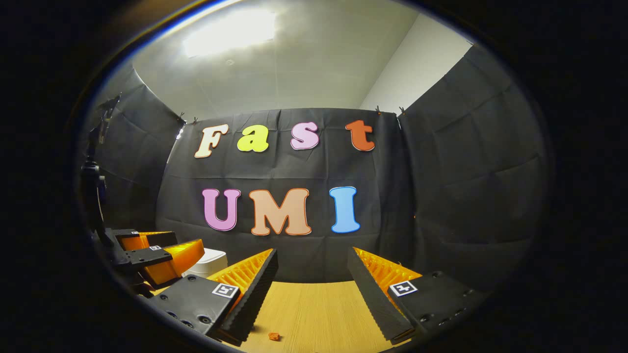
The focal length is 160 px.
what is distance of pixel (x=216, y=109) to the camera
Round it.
About 231 centimeters

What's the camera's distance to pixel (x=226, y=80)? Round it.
About 169 centimeters

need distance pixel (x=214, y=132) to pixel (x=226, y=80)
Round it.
About 164 centimeters

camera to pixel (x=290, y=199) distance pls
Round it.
About 93 centimeters

